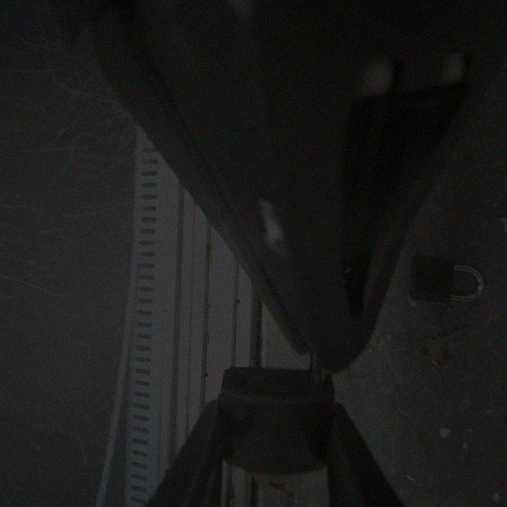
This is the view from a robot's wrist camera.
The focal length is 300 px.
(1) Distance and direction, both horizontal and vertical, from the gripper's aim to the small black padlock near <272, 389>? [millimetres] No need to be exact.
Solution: right by 0 millimeters, up by 15 millimeters
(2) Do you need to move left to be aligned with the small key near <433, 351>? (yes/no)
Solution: no
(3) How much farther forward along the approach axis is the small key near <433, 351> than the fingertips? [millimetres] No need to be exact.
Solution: around 117 millimeters
